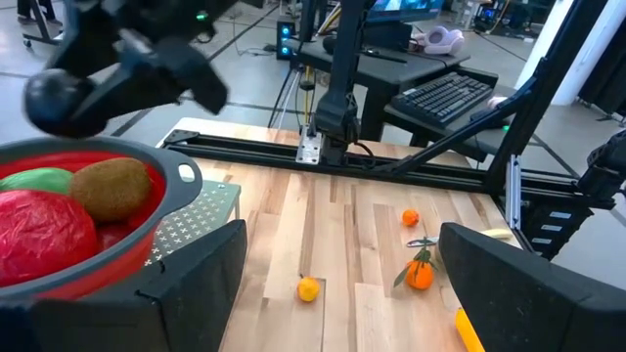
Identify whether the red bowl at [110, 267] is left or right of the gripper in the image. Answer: Left.
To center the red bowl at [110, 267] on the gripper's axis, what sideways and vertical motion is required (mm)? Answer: You'd move 156 mm left and 79 mm down.
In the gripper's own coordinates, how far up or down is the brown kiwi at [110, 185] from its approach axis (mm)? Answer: The gripper should go 42 mm down.
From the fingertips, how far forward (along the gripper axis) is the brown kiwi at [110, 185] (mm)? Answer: 156 mm ahead.
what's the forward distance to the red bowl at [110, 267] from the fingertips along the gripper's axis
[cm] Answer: 9.0 cm forward.
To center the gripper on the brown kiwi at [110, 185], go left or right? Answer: My answer: left.
